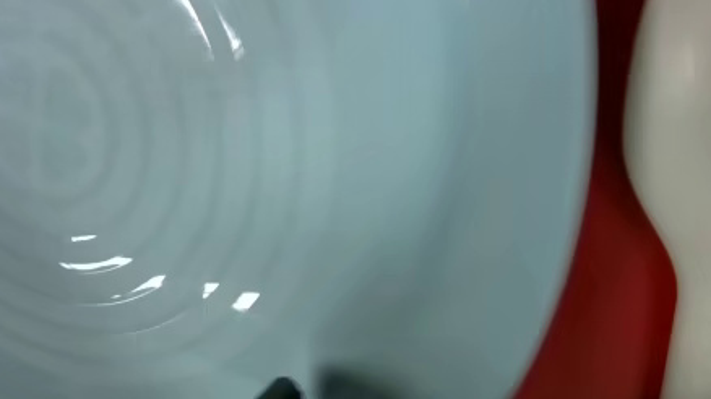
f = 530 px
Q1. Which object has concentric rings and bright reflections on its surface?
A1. The object with those features is a dish, such as a plate or shallow bowl.

Q2. In this picture, how far from the camera is the spot at pixel (512, 260) (inches)? Just the number.
A2. 3.2

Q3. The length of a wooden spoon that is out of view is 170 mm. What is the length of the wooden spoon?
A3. The wooden spoon is 170 mm long.

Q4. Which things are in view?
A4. A pale dish, a red surface, a cream-coloured curved object and a small dark tip.

Q5. Estimate the distance from the camera to the pale blue plate at (190, 163). [inches] Just the number.
A5. 3.7

Q6. Taking depth into account, what's the distance between the pale blue plate at (190, 163) and the spot at pixel (447, 313) (inches)? Just the number.
A6. 2.0

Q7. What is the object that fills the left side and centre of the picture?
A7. It is a pale, glossy dish that resembles a plate or shallow bowl.

Q8. Which is at less depth: the spot at pixel (116, 286) or the spot at pixel (447, 313)?
A8. spot at pixel (447, 313)

